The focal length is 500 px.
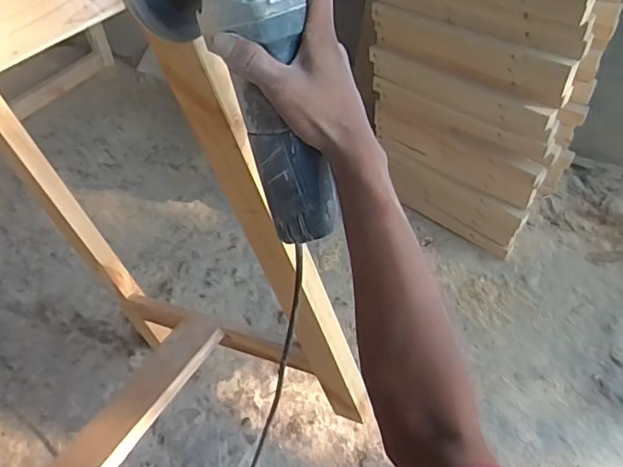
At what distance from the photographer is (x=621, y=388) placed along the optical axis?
102.8 centimetres

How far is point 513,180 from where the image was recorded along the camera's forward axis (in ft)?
3.684

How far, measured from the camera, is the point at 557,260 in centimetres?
125.0

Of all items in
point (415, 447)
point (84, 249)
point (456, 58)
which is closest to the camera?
point (415, 447)

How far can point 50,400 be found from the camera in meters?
1.046

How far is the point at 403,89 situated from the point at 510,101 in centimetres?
26.4

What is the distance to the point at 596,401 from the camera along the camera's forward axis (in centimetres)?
102.6

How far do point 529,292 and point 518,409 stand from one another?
1.004 ft

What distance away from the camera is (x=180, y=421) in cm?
100.4

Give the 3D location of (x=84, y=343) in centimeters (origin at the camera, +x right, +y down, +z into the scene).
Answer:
(-51.4, 25.1, 114.3)

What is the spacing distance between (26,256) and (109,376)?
488 mm

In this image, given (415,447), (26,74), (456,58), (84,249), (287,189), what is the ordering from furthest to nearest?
1. (26,74)
2. (456,58)
3. (84,249)
4. (287,189)
5. (415,447)

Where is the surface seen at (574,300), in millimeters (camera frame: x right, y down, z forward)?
(623, 159, 1170)

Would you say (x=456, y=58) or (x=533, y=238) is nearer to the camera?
(x=456, y=58)

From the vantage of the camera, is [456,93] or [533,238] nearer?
[456,93]

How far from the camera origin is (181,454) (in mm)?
953

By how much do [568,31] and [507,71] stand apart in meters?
0.144

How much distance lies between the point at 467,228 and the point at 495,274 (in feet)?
0.456

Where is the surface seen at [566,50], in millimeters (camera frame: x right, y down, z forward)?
(444, -316, 875)

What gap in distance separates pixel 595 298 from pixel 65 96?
182.6cm

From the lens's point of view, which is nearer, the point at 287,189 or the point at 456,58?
the point at 287,189

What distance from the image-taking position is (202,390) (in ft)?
3.455

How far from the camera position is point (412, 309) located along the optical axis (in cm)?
38.3
